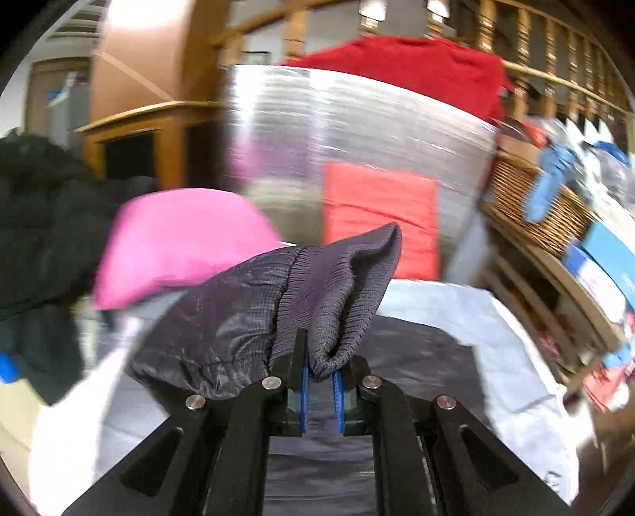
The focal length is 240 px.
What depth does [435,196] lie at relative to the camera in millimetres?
798

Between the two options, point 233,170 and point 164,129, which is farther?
point 233,170

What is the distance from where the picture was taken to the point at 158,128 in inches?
19.13

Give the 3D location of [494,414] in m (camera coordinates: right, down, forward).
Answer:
(0.371, 0.292, 0.347)

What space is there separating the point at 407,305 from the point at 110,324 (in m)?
0.699

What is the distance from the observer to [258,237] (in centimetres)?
46.9

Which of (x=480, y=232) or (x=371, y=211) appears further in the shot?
(x=480, y=232)

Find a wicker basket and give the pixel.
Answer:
(563, 224)

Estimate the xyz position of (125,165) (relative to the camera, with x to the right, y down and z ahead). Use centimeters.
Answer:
(-60.0, -34.3, 53.5)

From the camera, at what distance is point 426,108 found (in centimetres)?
63.5

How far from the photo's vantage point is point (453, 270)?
105.9cm

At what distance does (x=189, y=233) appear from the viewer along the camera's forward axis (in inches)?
15.23

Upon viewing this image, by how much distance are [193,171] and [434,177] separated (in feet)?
2.804

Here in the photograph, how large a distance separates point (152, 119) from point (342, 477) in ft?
2.935

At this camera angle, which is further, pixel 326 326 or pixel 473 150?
pixel 473 150

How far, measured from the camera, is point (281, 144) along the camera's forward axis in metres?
0.740

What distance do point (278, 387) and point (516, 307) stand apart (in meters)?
1.151

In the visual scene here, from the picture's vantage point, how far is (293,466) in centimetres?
26.6
